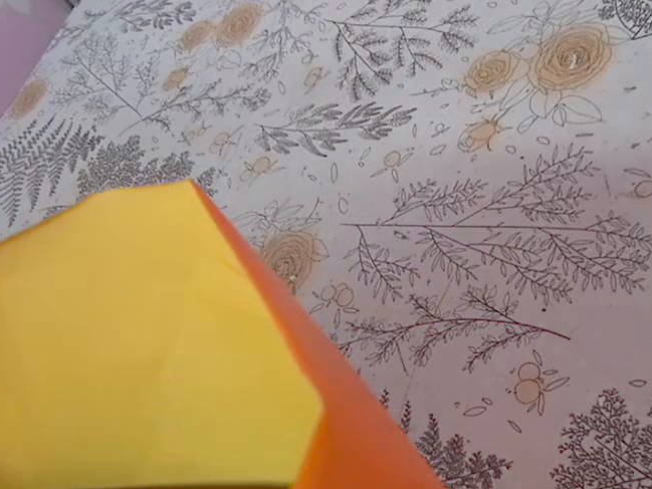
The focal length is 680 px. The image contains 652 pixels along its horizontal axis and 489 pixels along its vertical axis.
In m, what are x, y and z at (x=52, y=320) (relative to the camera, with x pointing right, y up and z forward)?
(-0.053, -0.015, 0.145)

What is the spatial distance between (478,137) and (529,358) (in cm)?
12.2

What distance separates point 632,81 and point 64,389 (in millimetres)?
269

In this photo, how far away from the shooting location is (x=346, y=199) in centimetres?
36.4

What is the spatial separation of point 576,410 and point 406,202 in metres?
0.139

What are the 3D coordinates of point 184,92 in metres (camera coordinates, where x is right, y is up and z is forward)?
(-0.092, 0.092, 0.509)

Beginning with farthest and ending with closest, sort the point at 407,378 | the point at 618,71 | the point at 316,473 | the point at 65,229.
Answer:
the point at 618,71
the point at 407,378
the point at 65,229
the point at 316,473

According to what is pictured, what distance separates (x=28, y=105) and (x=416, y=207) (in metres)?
0.417

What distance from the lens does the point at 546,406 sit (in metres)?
0.242

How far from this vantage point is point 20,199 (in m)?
0.548

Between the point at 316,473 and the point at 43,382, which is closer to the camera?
the point at 316,473

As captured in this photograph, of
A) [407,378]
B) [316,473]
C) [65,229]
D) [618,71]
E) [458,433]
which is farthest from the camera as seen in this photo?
[618,71]

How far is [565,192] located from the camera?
29.2cm

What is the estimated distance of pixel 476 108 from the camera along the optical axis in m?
0.350

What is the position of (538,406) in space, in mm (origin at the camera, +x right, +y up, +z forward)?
(81, -57, 243)

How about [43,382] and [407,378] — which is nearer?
[43,382]

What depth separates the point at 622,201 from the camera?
0.274 metres

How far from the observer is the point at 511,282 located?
281 mm

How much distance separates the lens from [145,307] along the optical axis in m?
0.134

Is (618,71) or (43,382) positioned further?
(618,71)

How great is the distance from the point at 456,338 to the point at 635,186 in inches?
3.78

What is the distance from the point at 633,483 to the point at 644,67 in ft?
0.606

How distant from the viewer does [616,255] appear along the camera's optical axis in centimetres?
26.1
